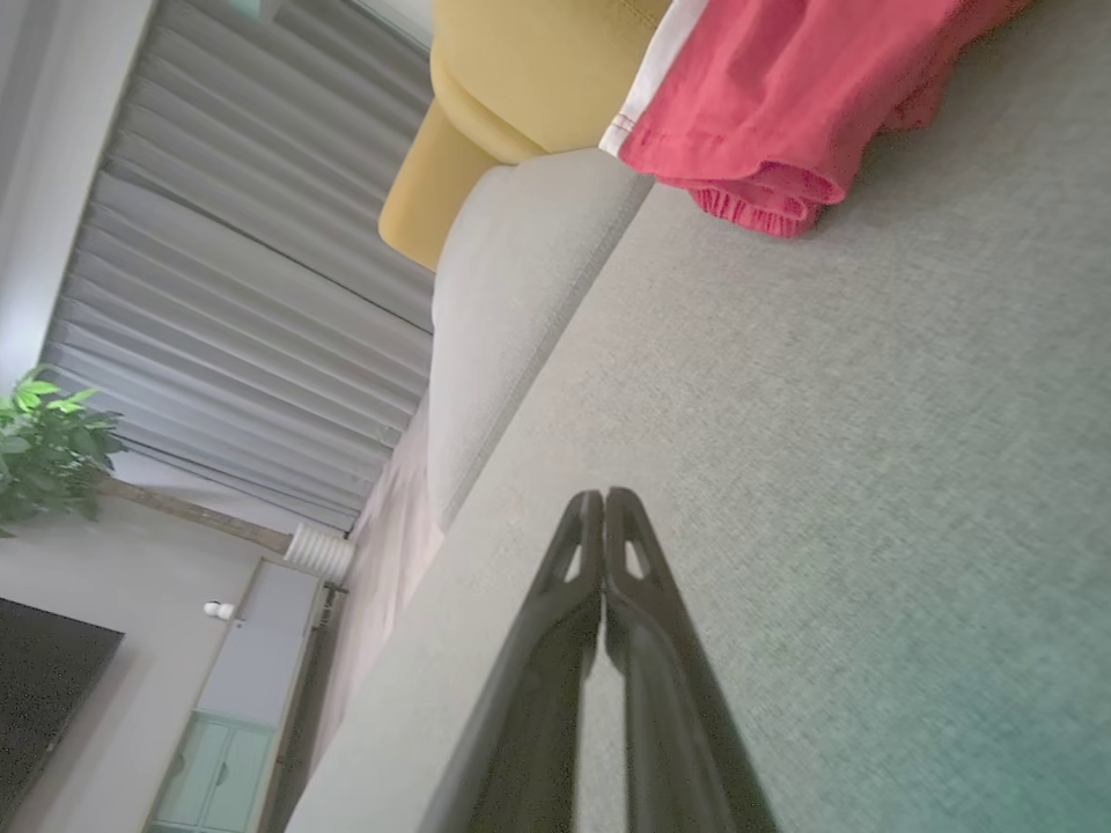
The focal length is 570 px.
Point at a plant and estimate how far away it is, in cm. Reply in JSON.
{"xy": [32, 452], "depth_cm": 278.3}
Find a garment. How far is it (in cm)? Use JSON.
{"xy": [785, 105], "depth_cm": 18.2}
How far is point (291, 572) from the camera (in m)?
3.131
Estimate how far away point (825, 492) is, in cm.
16.5
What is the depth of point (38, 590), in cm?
254.0
